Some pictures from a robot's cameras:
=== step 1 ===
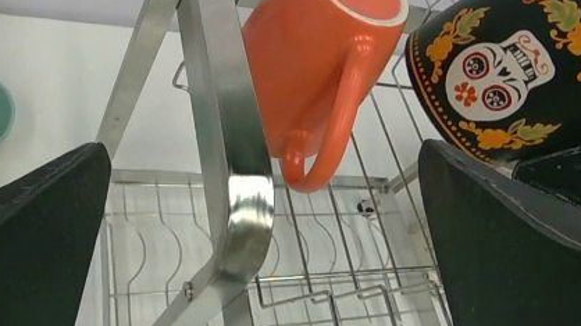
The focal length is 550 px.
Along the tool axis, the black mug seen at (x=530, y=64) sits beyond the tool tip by 10.5 cm.
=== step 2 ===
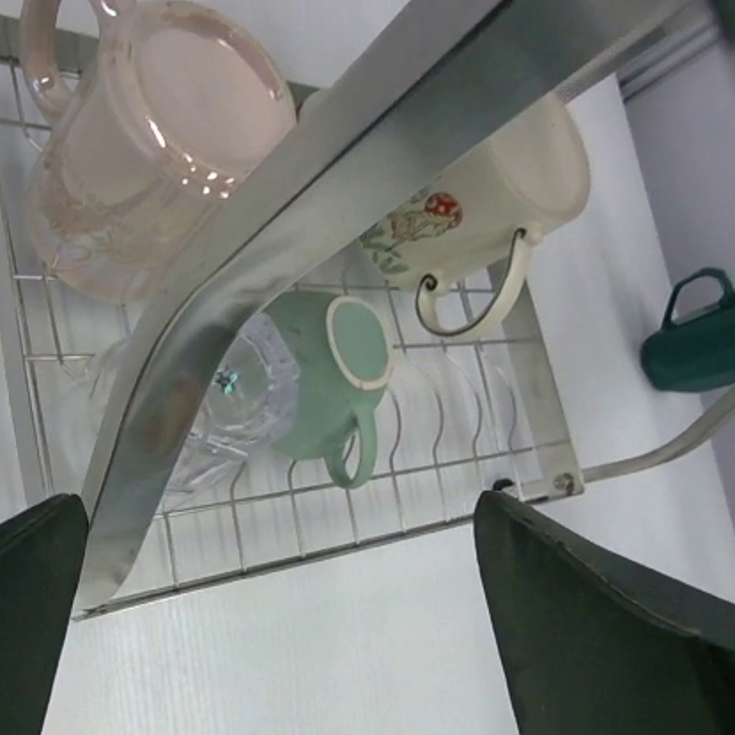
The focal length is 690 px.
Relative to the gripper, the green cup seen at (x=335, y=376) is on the right.
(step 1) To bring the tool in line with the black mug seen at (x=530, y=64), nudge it right.
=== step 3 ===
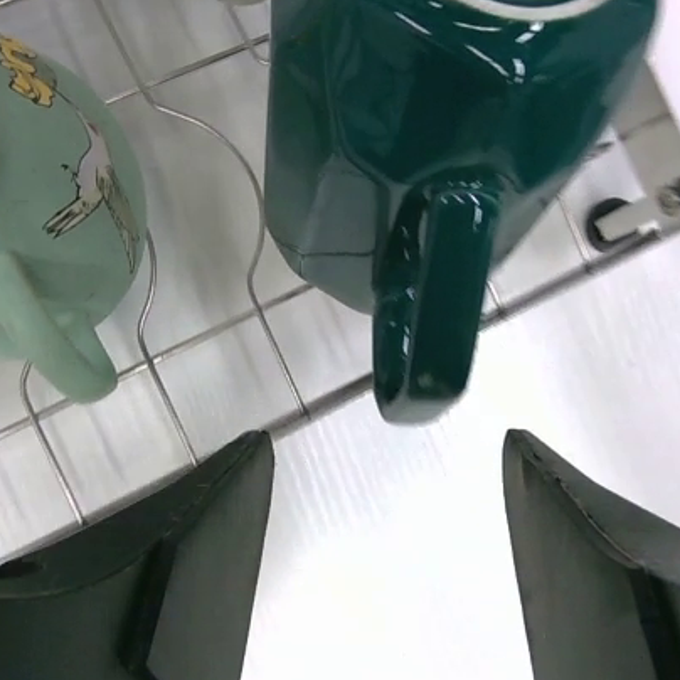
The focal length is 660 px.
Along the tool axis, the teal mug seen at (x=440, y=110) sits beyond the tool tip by 2.7 cm.
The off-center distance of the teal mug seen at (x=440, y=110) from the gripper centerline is 0.9 cm right.
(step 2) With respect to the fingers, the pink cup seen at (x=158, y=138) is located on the left.
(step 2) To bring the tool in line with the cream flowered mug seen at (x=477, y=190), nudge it right.
